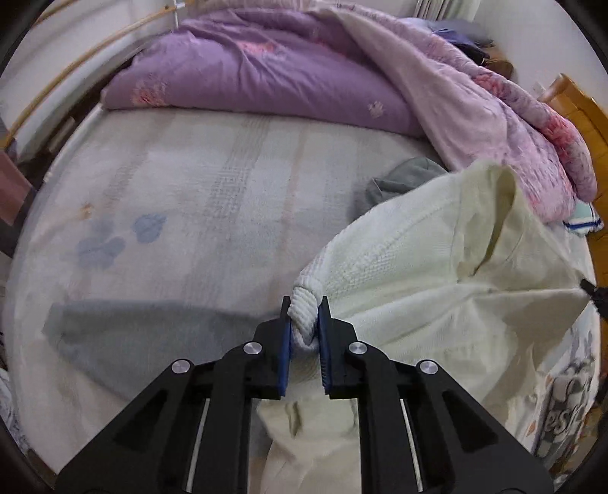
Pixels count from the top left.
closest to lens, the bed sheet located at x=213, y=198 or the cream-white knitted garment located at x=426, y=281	cream-white knitted garment
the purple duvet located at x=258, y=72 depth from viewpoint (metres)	0.345
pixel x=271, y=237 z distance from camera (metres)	0.293
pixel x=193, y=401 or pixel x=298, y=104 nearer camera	pixel x=193, y=401
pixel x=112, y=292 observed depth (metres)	0.233
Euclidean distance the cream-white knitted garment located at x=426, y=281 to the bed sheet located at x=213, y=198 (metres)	0.283
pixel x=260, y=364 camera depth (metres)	0.071
